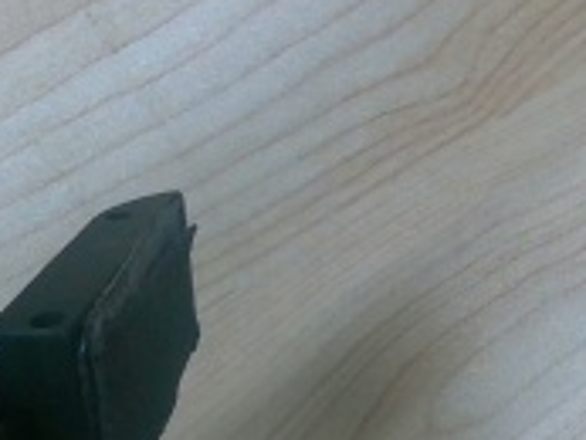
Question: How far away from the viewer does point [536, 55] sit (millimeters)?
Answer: around 160 millimeters

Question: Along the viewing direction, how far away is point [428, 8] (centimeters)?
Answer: around 16.2 centimeters

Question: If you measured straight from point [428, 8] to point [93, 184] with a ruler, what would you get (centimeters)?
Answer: around 8.1 centimeters

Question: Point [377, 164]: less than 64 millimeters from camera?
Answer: no

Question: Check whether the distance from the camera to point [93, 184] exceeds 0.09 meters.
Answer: yes

